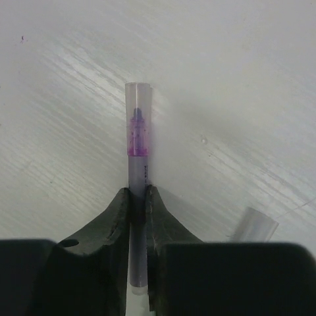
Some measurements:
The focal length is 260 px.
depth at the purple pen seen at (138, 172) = 14 cm
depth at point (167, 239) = 8 cm
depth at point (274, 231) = 15 cm
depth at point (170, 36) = 14 cm
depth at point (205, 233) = 15 cm
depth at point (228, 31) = 14 cm
